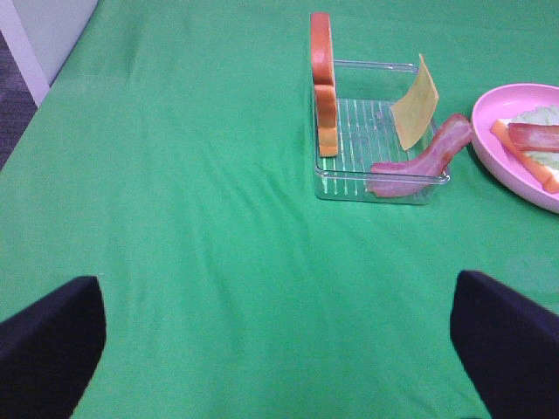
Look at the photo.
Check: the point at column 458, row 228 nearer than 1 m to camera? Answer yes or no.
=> yes
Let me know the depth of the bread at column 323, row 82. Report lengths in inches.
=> I'd say 16.8 in.
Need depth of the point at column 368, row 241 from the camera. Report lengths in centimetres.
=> Maybe 43.2 cm.
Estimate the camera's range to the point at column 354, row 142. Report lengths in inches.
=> Depth: 20.5 in.
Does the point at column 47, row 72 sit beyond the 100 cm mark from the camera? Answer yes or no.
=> no
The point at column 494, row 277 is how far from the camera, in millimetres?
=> 414 mm.
